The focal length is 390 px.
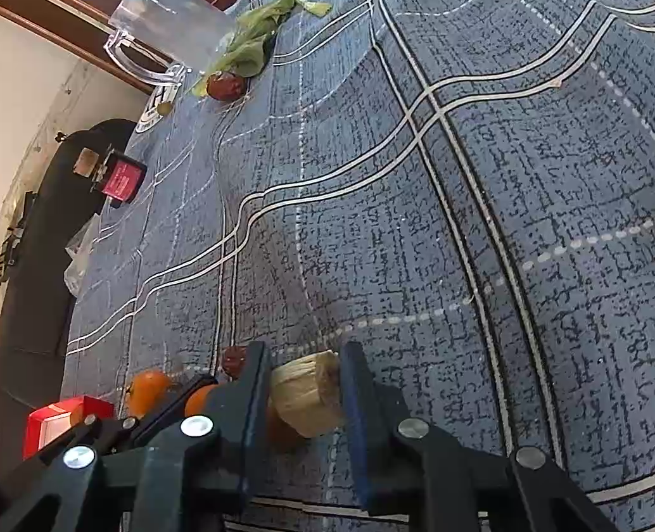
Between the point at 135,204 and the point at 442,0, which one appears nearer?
the point at 442,0

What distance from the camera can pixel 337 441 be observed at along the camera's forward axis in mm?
137

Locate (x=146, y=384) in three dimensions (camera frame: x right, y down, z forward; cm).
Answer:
(-10.9, 7.3, 21.1)

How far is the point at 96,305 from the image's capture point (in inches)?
16.09

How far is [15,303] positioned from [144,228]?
1006 millimetres

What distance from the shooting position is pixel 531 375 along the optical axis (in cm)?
10.1

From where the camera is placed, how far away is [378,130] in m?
0.184

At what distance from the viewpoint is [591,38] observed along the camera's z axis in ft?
0.361

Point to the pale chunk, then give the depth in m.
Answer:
(306, 393), 0.112 m

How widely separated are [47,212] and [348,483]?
1.354 meters

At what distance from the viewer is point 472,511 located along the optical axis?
0.054 m

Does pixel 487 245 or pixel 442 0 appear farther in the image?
pixel 442 0

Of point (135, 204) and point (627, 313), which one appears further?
point (135, 204)

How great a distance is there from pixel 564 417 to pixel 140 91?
6.054ft

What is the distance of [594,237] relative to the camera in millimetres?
100

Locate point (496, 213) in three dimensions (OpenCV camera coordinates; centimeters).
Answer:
(5.7, -1.8, 12.3)

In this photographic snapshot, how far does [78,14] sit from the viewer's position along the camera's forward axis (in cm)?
103.8

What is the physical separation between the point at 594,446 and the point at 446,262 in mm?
82
